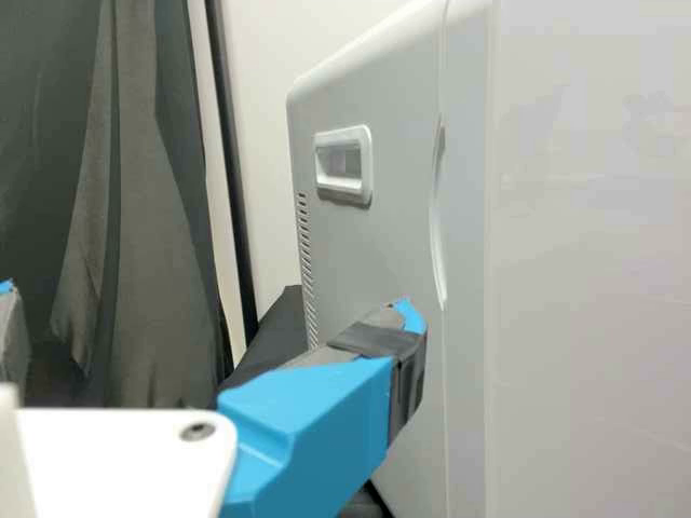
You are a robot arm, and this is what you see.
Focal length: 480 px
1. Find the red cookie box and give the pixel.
I don't see any red cookie box in this image.
2. Camera distance of the white box at [518, 270] in cm? Reply in plain English.
Along the camera's viewing axis, the white box at [518, 270] is 21.6 cm out.
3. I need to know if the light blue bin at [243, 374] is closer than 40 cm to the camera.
I can't tell, because I don't see any light blue bin.
